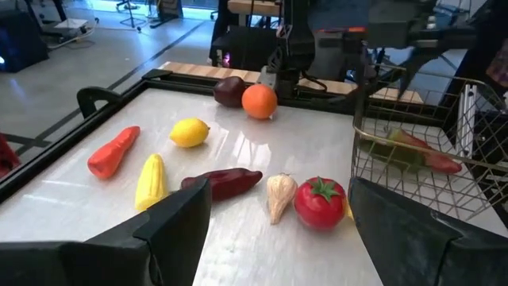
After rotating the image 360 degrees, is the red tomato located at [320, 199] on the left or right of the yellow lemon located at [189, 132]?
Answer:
Right.
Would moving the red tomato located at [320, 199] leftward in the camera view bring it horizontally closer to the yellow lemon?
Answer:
Yes.
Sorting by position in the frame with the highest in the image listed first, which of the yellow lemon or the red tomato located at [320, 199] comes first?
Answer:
The yellow lemon.
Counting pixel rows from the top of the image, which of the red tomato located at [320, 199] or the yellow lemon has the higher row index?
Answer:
The red tomato.
